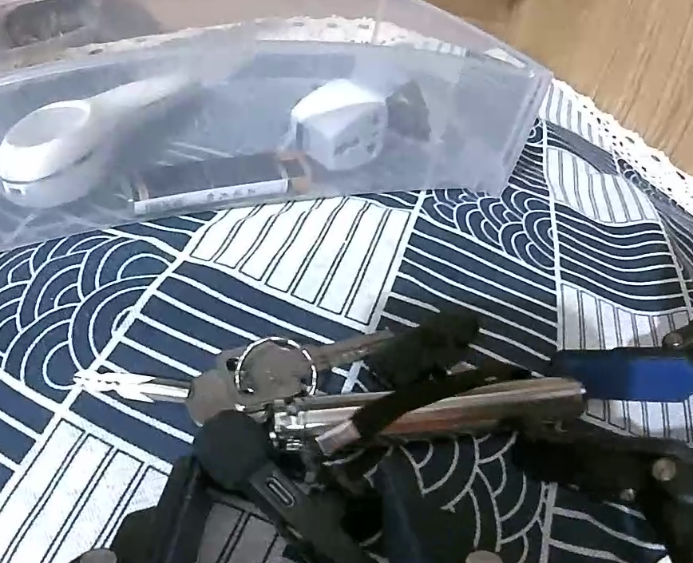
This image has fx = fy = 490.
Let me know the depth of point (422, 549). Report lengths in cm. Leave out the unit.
7.9
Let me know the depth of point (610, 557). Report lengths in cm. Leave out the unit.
11.7
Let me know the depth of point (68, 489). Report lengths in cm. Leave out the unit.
10.4
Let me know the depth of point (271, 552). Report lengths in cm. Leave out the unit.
10.6
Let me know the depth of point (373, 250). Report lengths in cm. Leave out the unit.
19.5
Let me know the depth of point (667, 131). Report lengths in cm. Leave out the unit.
33.7
